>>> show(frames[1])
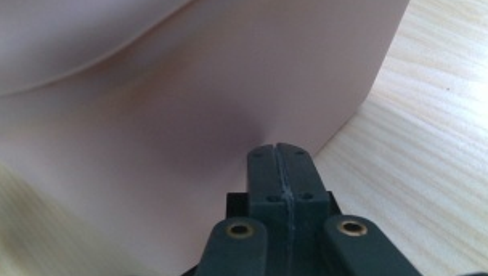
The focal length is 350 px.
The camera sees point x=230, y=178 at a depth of 10.5 cm.
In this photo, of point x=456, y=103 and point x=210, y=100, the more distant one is point x=456, y=103.
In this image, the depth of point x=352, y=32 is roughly 10.6 cm.
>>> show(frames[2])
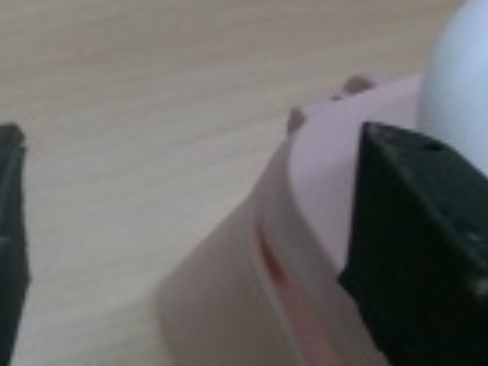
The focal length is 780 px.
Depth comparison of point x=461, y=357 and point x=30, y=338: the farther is point x=30, y=338.
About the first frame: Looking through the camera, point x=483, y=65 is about 20.7 cm away.
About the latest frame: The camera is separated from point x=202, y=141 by 33.2 cm.
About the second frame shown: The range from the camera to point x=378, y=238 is 9.9 cm.
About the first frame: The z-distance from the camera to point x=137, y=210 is 8.6 cm.
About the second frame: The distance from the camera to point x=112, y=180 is 31.4 cm.
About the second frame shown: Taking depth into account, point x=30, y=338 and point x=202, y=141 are 10.8 cm apart.
